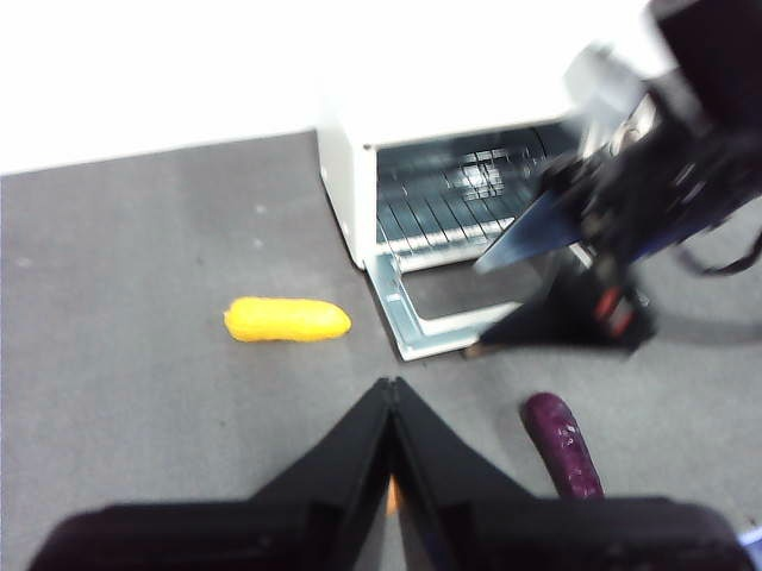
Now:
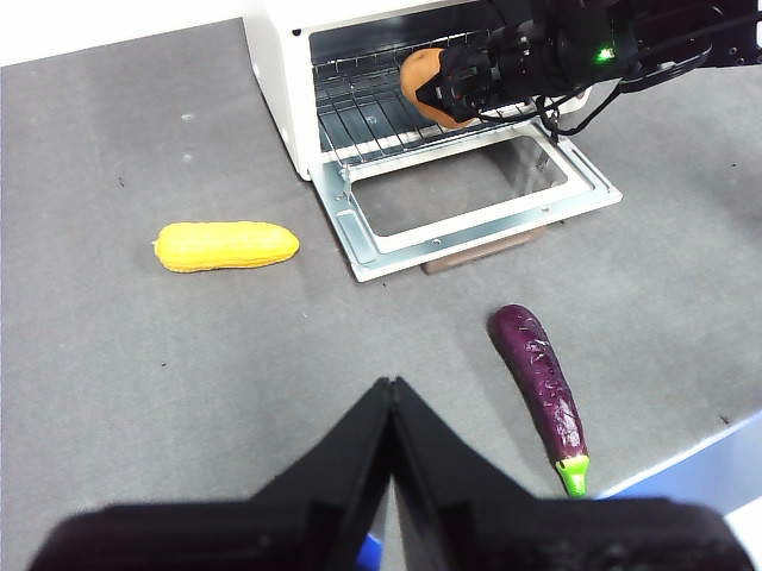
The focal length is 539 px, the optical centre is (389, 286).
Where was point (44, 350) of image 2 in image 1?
[119, 402]
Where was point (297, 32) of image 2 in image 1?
[367, 147]
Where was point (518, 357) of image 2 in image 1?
[549, 442]
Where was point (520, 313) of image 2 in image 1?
[552, 400]
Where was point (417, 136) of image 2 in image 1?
[461, 236]
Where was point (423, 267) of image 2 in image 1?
[462, 351]
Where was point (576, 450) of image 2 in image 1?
hidden
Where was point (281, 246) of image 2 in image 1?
[335, 324]
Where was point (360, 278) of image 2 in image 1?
[404, 357]
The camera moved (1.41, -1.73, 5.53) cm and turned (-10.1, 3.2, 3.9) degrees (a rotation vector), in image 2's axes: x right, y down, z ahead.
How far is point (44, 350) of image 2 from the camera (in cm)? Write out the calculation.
Same point in image 1: (119, 402)
Lens distortion: small
Without the rotation = (119, 402) rotated by (10.1, -3.2, -3.9) degrees = (93, 326)
Shift in x = 93 - 44 = 49 px
Pixels from centre = 93 - 389 = -296 px
Depth = (focal length * move right - pixels from centre * move ahead) / shift = (539 * 1.41 - (-296) * 5.53) / 49 = (759.99 - (-1636.88)) / 49 = 2396.87 / 49 = 48.9 cm
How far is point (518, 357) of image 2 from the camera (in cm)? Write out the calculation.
Same point in image 1: (549, 442)
Lens distortion: small
Without the rotation = (549, 442) rotated by (10.1, -3.2, -3.9) degrees = (519, 332)
Shift in y = 332 - 357 = -25 px
Pixels from centre = 332 - 286 = 46 px
Depth = (focal length * move down - pixels from centre * move ahead) / shift = (539 * (-1.73) - 46 * 5.53) / (-25) = (-932.47 - 254.38) / (-25) = -1186.85 / (-25) = 47.5 cm
